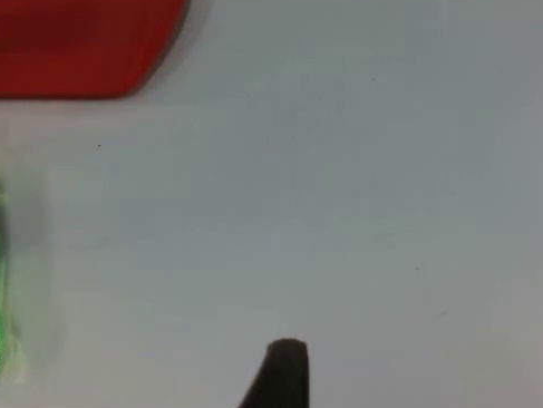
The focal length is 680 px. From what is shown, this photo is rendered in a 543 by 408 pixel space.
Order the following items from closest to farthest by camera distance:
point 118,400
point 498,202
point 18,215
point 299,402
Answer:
point 299,402, point 118,400, point 498,202, point 18,215

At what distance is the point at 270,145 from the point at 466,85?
17.4 centimetres

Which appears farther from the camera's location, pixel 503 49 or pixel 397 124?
pixel 503 49

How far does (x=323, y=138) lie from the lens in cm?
54.0

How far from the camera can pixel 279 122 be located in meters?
0.558

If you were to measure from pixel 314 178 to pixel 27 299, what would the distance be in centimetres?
22.0

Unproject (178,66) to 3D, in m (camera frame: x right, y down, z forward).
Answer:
(-0.083, -0.124, 0.613)

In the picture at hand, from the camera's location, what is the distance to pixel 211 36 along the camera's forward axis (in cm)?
63.8

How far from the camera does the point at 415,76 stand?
578mm

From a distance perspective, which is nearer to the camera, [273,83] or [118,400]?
[118,400]

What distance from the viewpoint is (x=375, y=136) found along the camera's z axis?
1.761ft

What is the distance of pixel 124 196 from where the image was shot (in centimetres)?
52.1

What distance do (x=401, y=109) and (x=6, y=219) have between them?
0.319m

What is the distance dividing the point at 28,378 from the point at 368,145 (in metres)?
0.292

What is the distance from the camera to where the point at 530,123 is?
530 mm

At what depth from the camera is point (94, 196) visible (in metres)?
0.524

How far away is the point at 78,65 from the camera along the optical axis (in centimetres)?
62.1

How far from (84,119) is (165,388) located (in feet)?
0.857

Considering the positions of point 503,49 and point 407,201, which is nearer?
point 407,201

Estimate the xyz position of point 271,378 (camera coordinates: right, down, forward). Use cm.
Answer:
(0.0, 2.5, 9.8)

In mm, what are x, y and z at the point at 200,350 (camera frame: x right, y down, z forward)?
(-45, 93, 434)

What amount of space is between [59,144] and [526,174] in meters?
0.368

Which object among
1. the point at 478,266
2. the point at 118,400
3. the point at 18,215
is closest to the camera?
the point at 118,400
